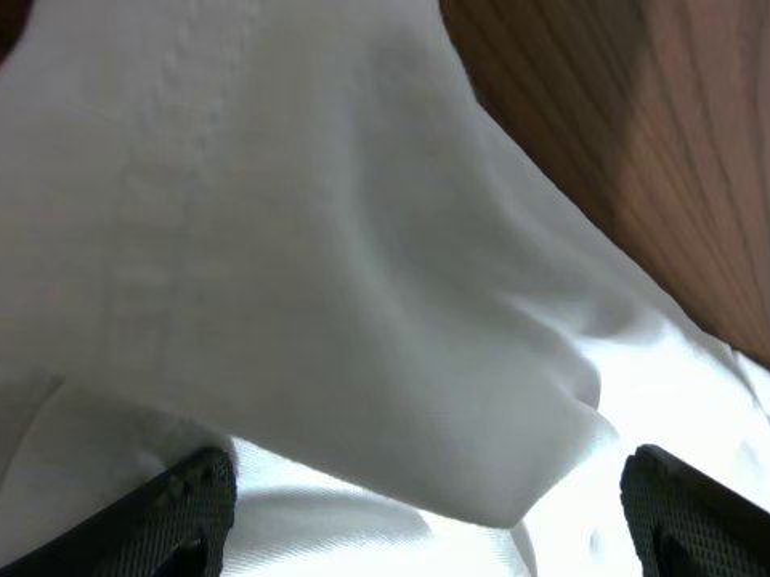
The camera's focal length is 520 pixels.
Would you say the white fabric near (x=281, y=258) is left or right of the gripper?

Left

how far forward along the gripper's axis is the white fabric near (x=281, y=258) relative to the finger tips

0.7 cm

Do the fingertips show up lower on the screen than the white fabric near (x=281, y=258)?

Yes

